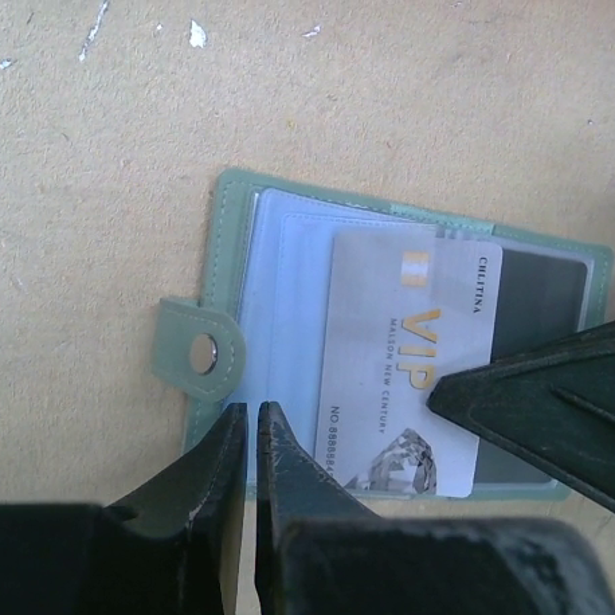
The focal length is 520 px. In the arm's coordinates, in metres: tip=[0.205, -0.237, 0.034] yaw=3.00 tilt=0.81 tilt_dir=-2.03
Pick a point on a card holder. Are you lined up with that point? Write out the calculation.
Card holder: at (199, 345)
Where the gripper would land if it went straight down: (235, 399)
Offset right in the image ~ -0.015 m
Offset up in the image ~ 0.019 m
Image right, in the arm's axes = (cos(yaw), sin(yaw)) = (cos(3.00), sin(3.00)) = (-0.990, 0.141)
Image up, in the arm's axes = (-sin(yaw), cos(yaw)) = (-0.141, -0.990)
Move = offset right * image right + offset up * image up = -0.015 * (-0.990, 0.141) + 0.019 * (-0.141, -0.990) = (0.012, -0.021) m
Target = tip + move = (0.205, -0.237) + (0.012, -0.021) = (0.217, -0.258) m
Distance to move = sqrt(0.012**2 + (-0.021)**2) = 0.024 m
Lined up (within 0.02 m)? 0.024 >= 0.02, so no
